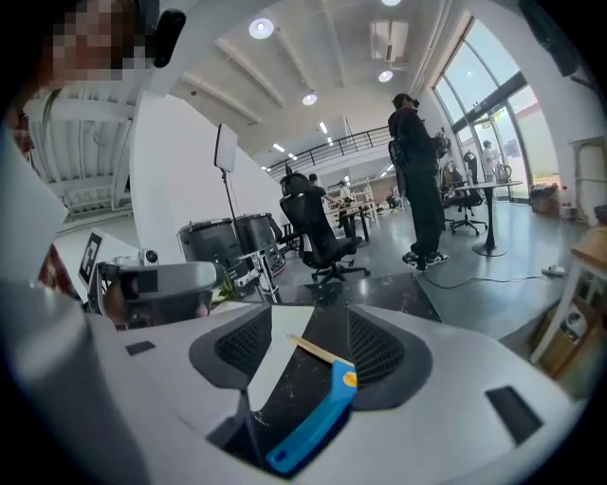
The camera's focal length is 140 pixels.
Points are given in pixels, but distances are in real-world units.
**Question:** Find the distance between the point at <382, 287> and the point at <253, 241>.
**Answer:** 1930 mm

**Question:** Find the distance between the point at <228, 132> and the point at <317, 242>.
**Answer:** 1286 mm

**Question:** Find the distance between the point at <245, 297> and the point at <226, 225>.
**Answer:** 1234 mm

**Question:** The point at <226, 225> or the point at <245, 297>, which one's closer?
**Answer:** The point at <245, 297>

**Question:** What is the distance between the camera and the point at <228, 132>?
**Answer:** 1021 mm

